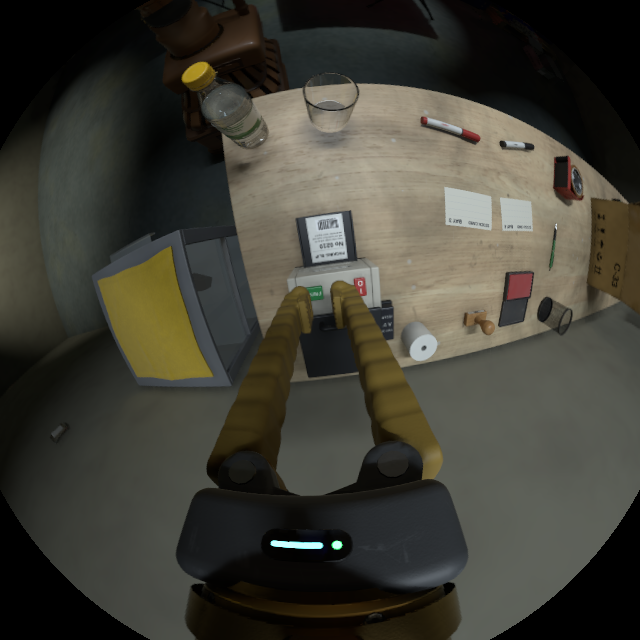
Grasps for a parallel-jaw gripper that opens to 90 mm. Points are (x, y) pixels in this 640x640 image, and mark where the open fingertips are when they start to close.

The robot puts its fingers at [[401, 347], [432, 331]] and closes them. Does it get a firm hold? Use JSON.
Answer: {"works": true}

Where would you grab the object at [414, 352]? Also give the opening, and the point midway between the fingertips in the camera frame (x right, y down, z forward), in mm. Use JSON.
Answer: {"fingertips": [[402, 351], [432, 327]], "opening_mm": 80, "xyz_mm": [200, 41, 416]}

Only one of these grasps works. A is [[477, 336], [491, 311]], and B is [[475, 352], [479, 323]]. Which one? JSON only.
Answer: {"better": "A", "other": "finger_hits_object"}

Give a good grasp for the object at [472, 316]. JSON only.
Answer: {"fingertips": [[479, 337], [487, 309]]}

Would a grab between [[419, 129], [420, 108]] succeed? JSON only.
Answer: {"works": false, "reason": "off_balance"}

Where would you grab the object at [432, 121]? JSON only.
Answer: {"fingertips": [[450, 120], [450, 141]]}

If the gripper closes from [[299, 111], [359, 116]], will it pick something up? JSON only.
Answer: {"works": true}

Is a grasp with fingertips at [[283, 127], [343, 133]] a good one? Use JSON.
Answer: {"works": false, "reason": "misses"}

